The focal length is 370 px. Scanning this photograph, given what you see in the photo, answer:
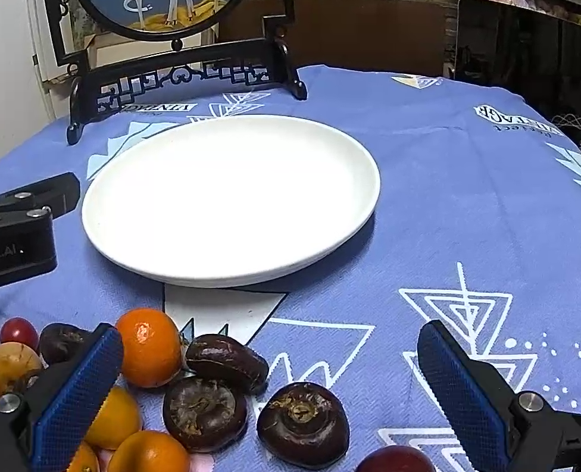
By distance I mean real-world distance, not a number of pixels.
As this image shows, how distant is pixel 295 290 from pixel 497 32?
114.6 centimetres

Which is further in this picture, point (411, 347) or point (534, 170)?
point (534, 170)

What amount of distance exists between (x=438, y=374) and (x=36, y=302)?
275 mm

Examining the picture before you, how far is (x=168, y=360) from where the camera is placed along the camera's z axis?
0.560ft

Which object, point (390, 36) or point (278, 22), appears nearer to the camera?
point (278, 22)

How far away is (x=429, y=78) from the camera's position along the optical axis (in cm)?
64.6

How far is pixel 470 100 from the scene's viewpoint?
540mm

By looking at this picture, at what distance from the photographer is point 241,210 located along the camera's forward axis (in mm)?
310

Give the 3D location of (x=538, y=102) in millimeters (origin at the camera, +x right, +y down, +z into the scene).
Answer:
(841, -435, 968)

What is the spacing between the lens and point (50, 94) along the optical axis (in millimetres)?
1244

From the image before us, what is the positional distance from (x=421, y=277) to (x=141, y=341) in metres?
0.187

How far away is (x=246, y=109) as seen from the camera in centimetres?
52.8

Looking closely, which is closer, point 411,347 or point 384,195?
point 411,347

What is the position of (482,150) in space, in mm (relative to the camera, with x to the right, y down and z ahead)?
(233, -101, 393)

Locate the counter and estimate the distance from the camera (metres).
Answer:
[508, 233], 0.279 metres

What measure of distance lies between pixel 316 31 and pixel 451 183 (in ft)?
3.360

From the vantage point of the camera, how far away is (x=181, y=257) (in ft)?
0.867

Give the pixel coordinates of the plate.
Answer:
(231, 197)

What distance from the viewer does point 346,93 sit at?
0.578 metres
